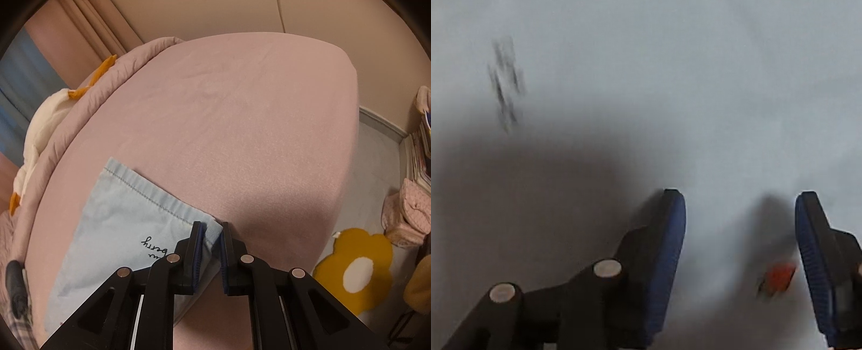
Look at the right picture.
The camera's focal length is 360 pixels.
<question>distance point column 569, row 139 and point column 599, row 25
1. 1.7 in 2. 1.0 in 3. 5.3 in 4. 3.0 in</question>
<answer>1</answer>
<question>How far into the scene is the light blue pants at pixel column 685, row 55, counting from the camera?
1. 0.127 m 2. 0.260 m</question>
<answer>1</answer>
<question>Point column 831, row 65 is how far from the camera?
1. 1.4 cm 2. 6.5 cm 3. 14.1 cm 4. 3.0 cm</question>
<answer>3</answer>
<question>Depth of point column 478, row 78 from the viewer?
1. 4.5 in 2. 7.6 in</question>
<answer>1</answer>
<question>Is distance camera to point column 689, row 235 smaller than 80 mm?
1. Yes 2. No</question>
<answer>2</answer>
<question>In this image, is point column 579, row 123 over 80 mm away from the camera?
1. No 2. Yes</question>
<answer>2</answer>
